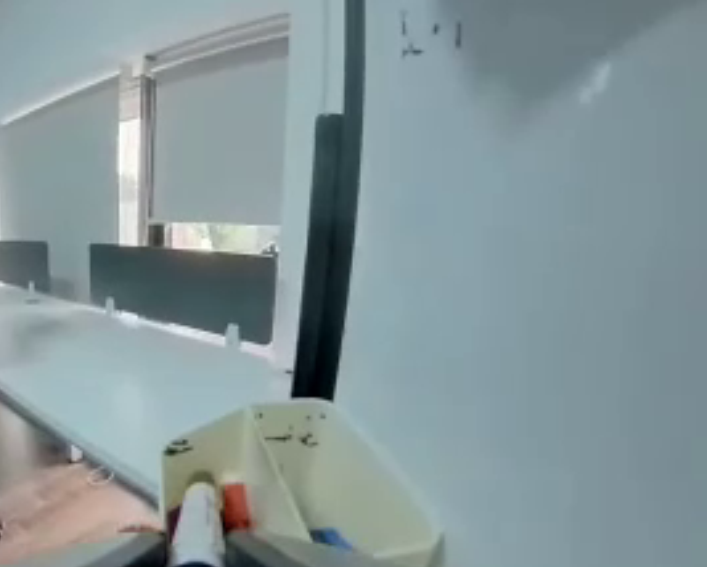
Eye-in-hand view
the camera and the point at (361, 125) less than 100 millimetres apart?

nope

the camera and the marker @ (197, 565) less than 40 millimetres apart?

nope

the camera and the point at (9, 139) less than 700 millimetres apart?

nope

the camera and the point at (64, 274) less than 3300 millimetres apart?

yep

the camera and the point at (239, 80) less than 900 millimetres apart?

nope

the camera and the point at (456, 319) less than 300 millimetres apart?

yep

